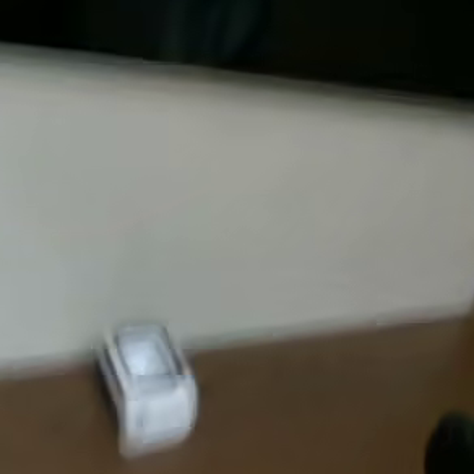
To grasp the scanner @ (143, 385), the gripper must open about 10.4 centimetres.
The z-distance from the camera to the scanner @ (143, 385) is 59.5 centimetres.
